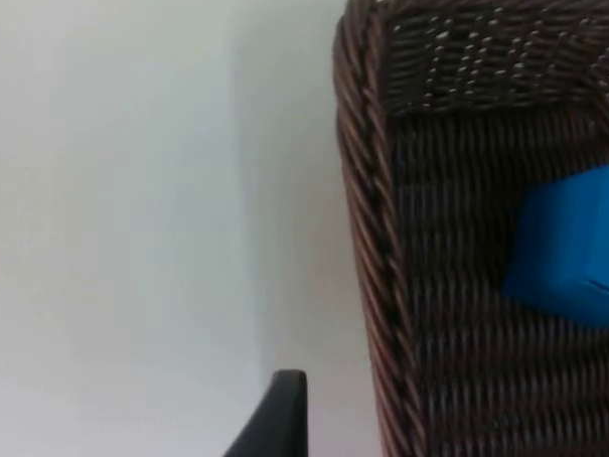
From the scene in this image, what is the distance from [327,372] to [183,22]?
0.537ft

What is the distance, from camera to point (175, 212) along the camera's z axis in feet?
0.85

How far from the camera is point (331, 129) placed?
28.3 cm

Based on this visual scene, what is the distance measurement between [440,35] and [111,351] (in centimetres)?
17.6

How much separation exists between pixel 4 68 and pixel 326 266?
0.503ft

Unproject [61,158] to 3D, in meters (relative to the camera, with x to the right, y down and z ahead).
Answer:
(-0.097, -0.028, 0.251)

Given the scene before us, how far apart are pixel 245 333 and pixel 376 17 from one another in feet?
0.44

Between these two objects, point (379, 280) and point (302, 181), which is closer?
point (379, 280)

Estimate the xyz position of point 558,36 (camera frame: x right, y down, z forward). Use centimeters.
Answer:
(10.2, -7.7, 25.2)

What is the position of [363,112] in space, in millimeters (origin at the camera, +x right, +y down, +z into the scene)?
(20, -39, 209)

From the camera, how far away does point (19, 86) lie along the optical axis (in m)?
0.25

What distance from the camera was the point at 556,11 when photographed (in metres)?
0.24

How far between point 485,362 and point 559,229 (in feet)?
0.22

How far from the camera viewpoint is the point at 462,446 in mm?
264

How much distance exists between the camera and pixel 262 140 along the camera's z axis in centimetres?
27.3

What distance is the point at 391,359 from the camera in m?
0.20

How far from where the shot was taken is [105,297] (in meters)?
0.25

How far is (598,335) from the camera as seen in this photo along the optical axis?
0.950 ft

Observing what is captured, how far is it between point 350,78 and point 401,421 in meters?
0.11

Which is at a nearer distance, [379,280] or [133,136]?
[379,280]
